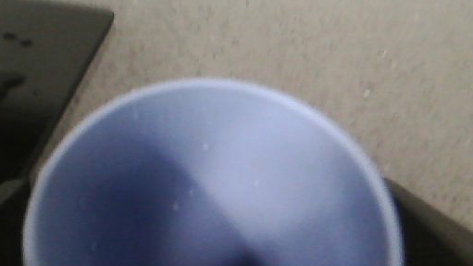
<question>In a straight line, how far is the light blue cup at (214, 200) from the fingertips?</question>
<answer>Around 0.004 meters to the light blue cup at (214, 200).</answer>
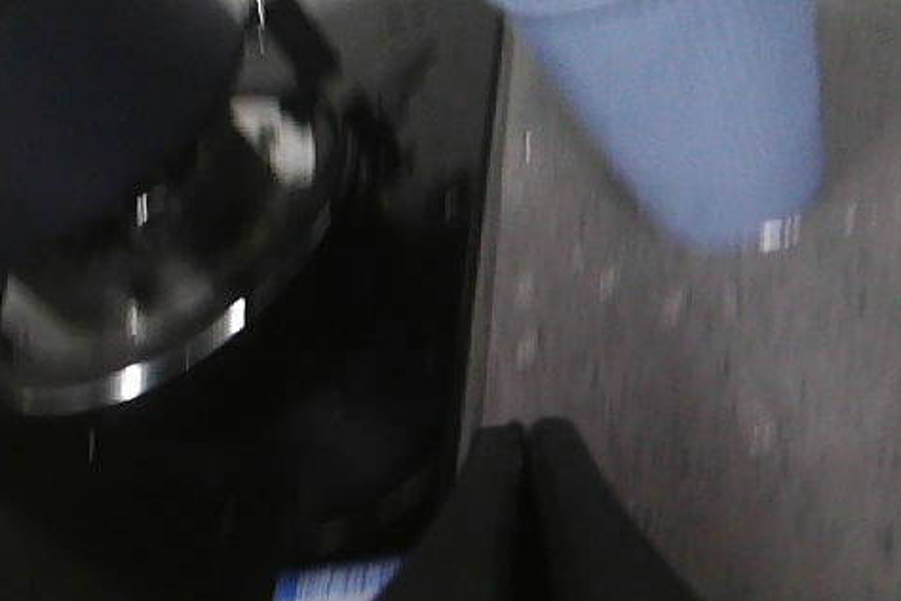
<question>In a straight line, how far is the light blue plastic cup at (673, 31) from the fingertips?</question>
<answer>Around 0.123 meters to the light blue plastic cup at (673, 31).</answer>
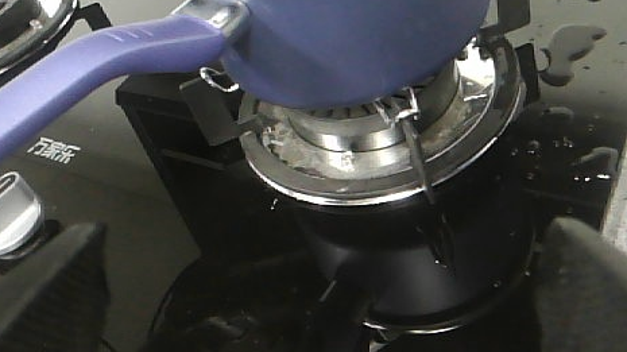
<question>In a straight line, how far is the burner at (380, 139) from the fingertips?</question>
<answer>Around 0.238 meters to the burner at (380, 139).</answer>
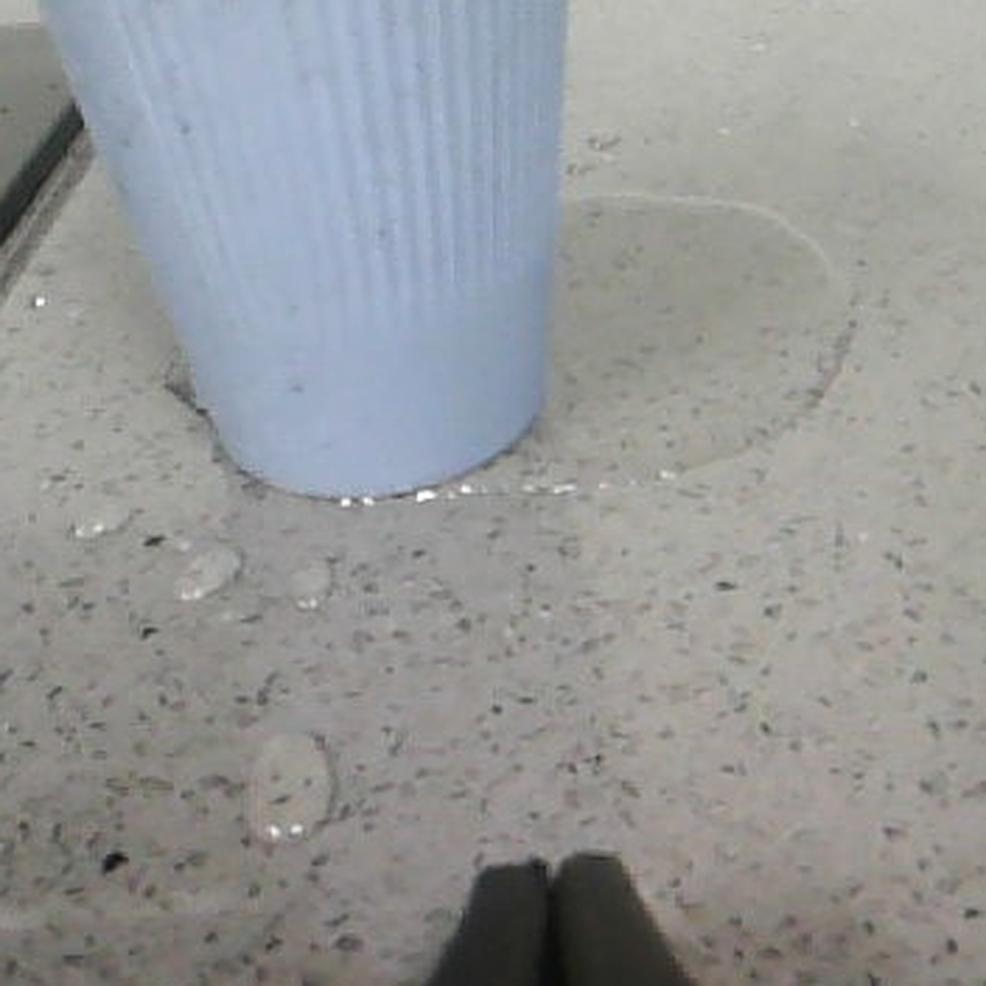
<question>In a straight line, how far is the pale blue ribbed cup at (315, 200) from the fingertips?</question>
<answer>Around 0.108 meters to the pale blue ribbed cup at (315, 200).</answer>
